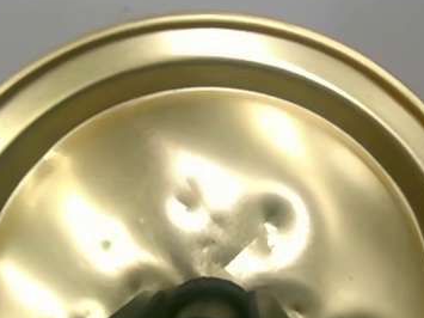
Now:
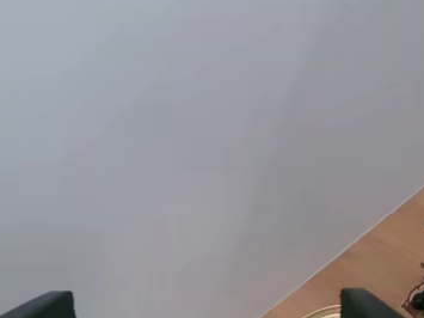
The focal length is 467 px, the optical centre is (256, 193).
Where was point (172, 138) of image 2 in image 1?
hidden
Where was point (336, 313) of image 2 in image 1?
out of view
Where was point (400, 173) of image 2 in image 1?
hidden
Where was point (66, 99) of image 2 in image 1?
out of view
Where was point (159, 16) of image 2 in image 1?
out of view
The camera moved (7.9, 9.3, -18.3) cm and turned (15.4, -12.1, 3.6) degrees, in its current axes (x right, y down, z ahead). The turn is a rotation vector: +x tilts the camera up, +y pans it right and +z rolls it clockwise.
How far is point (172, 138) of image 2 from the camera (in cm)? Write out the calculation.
In image 1: hidden, so can't triangulate
Estimated depth ≈ 50.5 cm
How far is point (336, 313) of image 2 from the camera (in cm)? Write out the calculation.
In image 1: out of view, so can't triangulate
Estimated depth ≈ 51.9 cm
